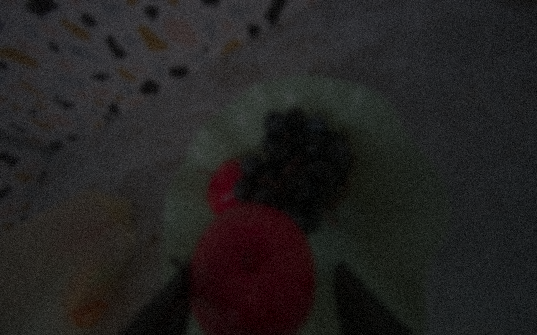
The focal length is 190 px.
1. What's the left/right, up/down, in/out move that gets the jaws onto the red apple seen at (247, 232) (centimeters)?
left by 0.8 centimeters, up by 3.0 centimeters and back by 0.4 centimeters
